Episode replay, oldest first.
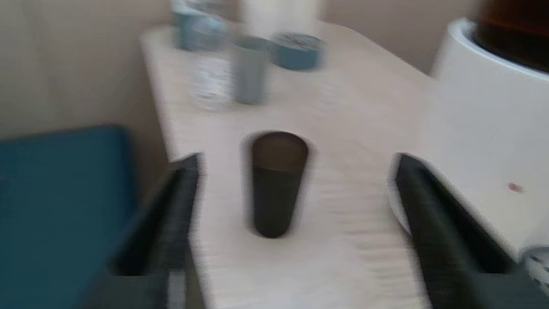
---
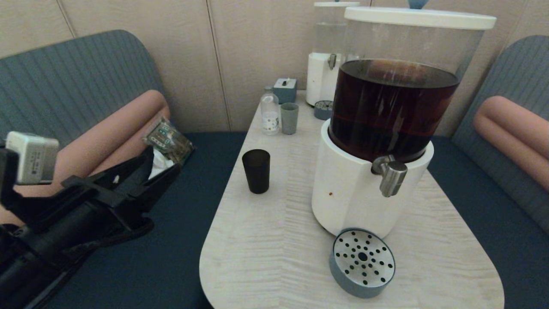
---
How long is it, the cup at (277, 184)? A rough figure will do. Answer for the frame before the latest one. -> About 0.13 metres
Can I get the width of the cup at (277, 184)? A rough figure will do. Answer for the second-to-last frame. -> About 0.06 metres
